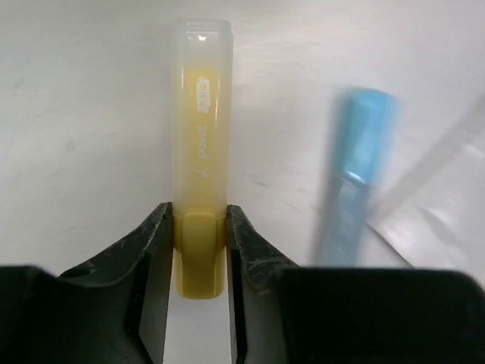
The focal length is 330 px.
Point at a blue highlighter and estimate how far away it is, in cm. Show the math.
Position in the image: (367, 112)
Edges: (329, 174), (374, 184)
Apparent size = √((374 − 329)² + (184 − 174)²) = 46 px
True size ≈ 2.4 cm
Distance from the camera = focal length × true size ÷ apparent size = 330 × 2.4 ÷ 46 = 17.2 cm
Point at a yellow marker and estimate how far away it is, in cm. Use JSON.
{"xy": [204, 41], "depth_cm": 13.2}
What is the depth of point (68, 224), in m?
0.195
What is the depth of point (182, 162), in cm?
13.9
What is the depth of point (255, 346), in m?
0.062
